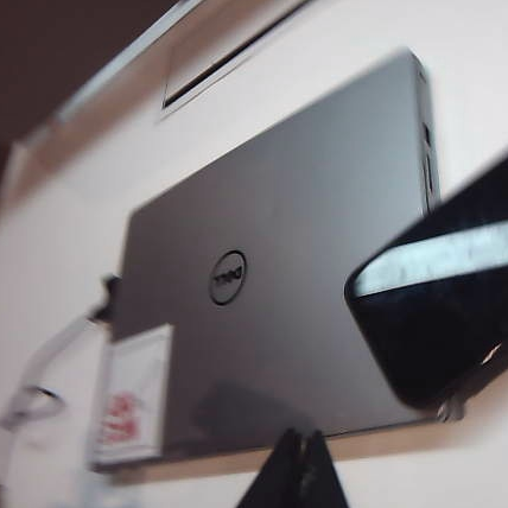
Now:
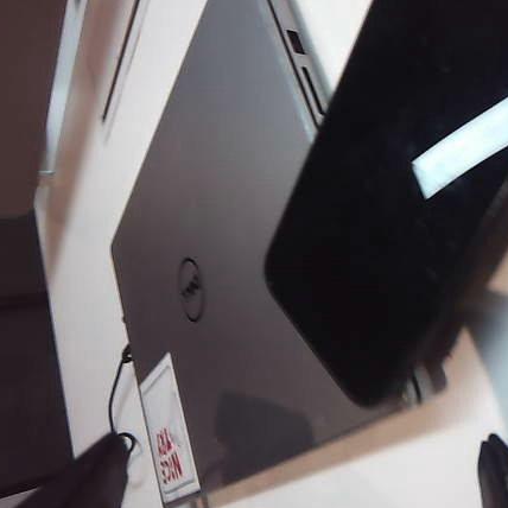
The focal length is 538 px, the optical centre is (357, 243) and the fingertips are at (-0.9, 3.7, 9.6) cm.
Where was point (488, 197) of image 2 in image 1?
out of view
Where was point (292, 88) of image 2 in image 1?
[418, 166]
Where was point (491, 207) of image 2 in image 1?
out of view
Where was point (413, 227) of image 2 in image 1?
[500, 291]
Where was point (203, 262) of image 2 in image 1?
[255, 260]
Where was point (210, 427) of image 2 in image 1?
[194, 403]
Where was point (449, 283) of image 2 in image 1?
out of view
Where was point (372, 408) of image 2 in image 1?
[414, 409]
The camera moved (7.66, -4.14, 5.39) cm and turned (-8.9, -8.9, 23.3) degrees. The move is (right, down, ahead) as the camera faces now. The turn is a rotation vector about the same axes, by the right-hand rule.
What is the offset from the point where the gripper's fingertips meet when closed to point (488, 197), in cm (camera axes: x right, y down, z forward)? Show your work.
Match in image 1: out of view, so can't triangulate
Depth ≈ 15.1 cm
Right of the camera = (x - centre x) * depth / focal length = (488 - 357) * 15.1 / 538 = 3.7 cm
Down from the camera = (y - centre y) * depth / focal length = (197 - 243) * 15.1 / 538 = -1.3 cm
Offset = (right, down, depth) - fingertips = (3.7, -1.3, 15.1) - (-0.9, 3.7, 9.6) = (4.6, -5.0, 5.5) cm
If I closed now, would that point be between the fingertips? no
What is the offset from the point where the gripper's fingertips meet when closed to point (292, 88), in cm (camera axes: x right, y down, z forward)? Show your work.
Match in image 1: (418, 166)
Lens distortion: small
Without the rotation = (418, 166) rotated by (8.9, 8.9, -23.3) degrees = (451, 40)
Shift in x = 451 - 292 = 159 px
Pixels from centre = 451 - 357 = 94 px
Depth = (focal length * move right - pixels from centre * move ahead) / shift = (538 * 7.66 - 94 * 5.39) / 159 = (4121.08 - 506.66) / 159 = 3614.42 / 159 = 22.7 cm
Right of the camera = (x - centre x) * depth / focal length = (292 - 357) * 22.7 / 538 = -2.7 cm
Down from the camera = (y - centre y) * depth / focal length = (88 - 243) * 22.7 / 538 = -6.5 cm
Offset = (right, down, depth) - fingertips = (-2.7, -6.5, 22.7) - (-0.9, 3.7, 9.6) = (-1.8, -10.2, 13.1) cm
If I closed now, would that point be between the fingertips? no
